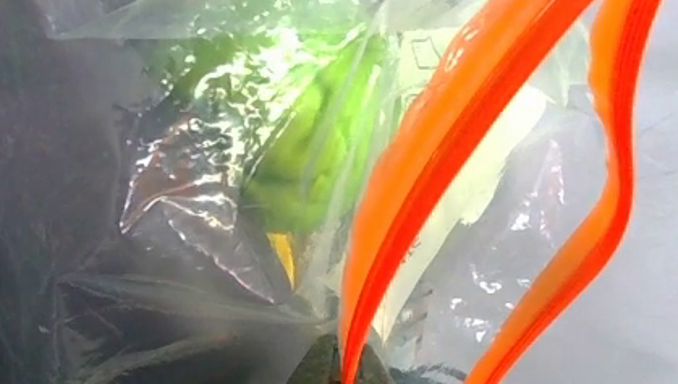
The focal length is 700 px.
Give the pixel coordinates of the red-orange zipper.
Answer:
[460,89]

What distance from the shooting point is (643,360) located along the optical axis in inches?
26.77

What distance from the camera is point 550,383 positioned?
722 millimetres

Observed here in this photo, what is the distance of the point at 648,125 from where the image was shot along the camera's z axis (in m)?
0.678

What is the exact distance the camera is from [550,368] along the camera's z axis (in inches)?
28.44

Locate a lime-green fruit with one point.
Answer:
[313,123]

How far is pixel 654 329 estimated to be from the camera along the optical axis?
0.675m

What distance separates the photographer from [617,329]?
691 millimetres

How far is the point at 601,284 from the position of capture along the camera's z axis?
27.49 inches

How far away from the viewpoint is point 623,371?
27.11 inches
